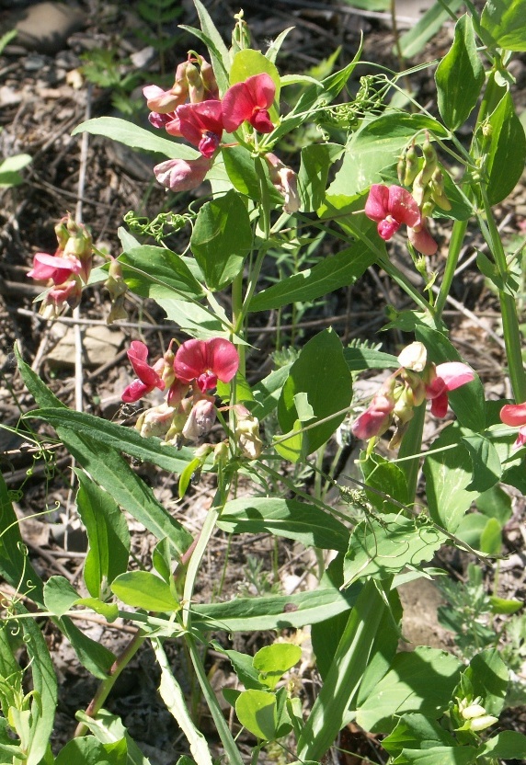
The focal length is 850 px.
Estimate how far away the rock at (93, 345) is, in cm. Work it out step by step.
Opposite edges: (46, 357), (124, 334)
Actual span: about 26.6 cm
Span in the image = sqrt((124 - 46)^2 + (357 - 334)^2) = 81 px
Distance = focal length * actual span / span in the image = 850 * 26.6 / 81 = 279.1 cm
